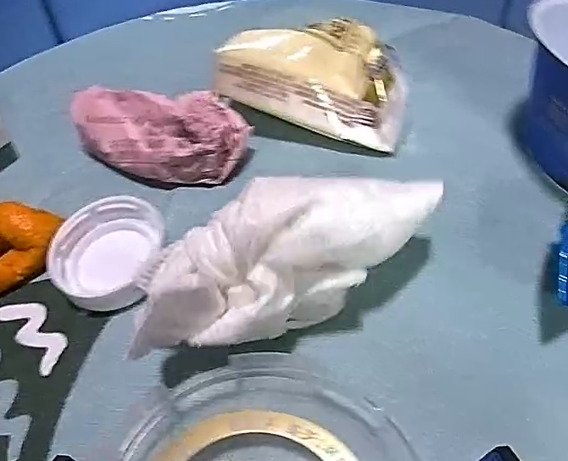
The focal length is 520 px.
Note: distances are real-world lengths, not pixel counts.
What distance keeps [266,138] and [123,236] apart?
69mm

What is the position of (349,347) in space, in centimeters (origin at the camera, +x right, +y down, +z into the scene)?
(1.9, 3.2, 14.3)

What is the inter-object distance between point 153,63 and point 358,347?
0.621 ft

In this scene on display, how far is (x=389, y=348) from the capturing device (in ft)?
0.464

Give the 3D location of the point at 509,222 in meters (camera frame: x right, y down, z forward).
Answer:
(0.077, -0.005, 0.168)

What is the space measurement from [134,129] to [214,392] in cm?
10.5

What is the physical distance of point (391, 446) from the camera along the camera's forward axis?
123 millimetres

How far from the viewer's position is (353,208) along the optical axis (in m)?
0.126

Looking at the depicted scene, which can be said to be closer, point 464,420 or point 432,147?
point 464,420

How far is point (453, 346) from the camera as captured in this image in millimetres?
140

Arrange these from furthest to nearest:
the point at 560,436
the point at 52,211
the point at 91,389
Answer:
the point at 52,211 > the point at 91,389 > the point at 560,436

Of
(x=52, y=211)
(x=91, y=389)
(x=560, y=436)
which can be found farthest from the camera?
(x=52, y=211)

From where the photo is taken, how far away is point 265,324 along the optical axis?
12.7 cm

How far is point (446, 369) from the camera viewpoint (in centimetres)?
13.6

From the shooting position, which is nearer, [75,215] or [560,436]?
[560,436]

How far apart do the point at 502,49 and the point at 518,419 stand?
0.195 meters

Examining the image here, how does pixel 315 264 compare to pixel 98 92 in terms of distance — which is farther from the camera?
pixel 98 92

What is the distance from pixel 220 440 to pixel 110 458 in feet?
0.104

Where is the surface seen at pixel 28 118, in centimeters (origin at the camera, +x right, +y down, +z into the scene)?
(-13.0, -6.2, 24.3)

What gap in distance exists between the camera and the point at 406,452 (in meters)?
0.121

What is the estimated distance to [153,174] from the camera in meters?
0.186

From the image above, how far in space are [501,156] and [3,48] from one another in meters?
0.301

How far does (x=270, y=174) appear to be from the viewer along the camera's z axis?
191 millimetres
